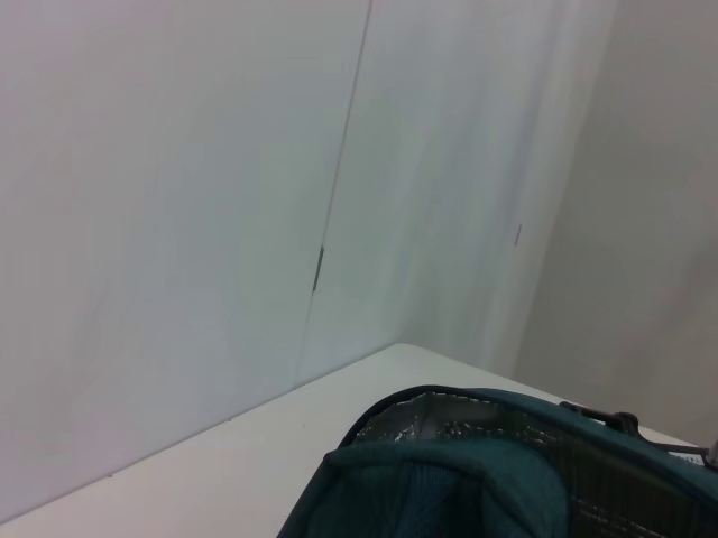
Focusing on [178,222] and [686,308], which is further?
[686,308]

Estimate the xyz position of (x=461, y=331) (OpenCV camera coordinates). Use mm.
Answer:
(184, 99, 1145)

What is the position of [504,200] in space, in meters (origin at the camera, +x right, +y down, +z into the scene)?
(0.251, -0.119, 1.128)

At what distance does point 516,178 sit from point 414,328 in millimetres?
386

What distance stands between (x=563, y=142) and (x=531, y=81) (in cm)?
39.2

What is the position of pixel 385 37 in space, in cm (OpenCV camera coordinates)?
(3.0, -21.1, 61.6)

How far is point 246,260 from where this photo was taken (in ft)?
1.725

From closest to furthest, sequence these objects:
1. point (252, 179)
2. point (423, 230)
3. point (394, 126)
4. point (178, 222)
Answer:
point (178, 222) → point (252, 179) → point (394, 126) → point (423, 230)

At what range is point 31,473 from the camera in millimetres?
398

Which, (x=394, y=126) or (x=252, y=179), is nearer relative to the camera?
(x=252, y=179)

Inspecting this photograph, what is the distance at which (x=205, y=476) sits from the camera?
482 millimetres

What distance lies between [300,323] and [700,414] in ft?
4.174

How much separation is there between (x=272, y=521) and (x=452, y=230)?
575mm

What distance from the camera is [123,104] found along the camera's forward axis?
0.380 metres

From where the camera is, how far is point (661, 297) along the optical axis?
1.553 m

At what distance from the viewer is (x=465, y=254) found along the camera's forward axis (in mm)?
1024

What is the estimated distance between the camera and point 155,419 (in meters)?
0.485

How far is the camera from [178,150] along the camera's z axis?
0.428 m

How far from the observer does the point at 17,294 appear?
35.5cm

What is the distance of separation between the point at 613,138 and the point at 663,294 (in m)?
0.369

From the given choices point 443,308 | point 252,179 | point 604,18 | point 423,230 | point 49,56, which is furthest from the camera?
point 604,18

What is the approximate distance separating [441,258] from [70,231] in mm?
626

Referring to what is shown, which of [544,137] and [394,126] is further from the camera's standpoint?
[544,137]
